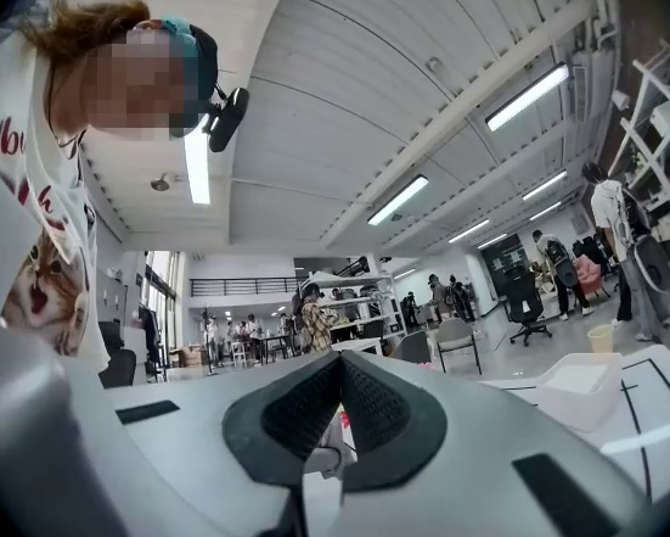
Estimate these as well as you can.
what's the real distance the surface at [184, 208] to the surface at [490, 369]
4.78 m

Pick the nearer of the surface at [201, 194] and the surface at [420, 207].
The surface at [201, 194]

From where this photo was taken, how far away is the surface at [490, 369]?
1.71 m

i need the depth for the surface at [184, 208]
2.27 m

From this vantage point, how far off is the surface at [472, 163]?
2.40 m

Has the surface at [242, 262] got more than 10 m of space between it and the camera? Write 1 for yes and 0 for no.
0

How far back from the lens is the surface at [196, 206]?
2.31 m

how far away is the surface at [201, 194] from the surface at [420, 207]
3.86 m

